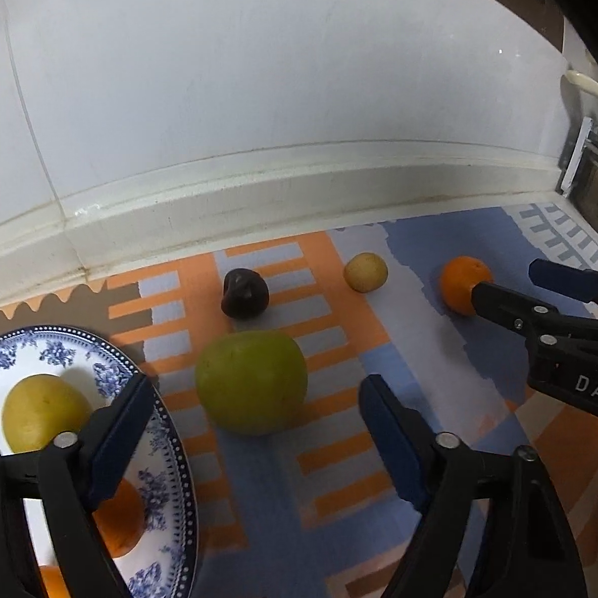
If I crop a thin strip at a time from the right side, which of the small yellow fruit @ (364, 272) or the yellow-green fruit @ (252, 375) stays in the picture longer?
The yellow-green fruit
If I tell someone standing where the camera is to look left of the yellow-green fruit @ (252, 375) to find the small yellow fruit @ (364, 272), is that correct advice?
No
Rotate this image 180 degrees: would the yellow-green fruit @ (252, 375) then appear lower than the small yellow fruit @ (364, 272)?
No
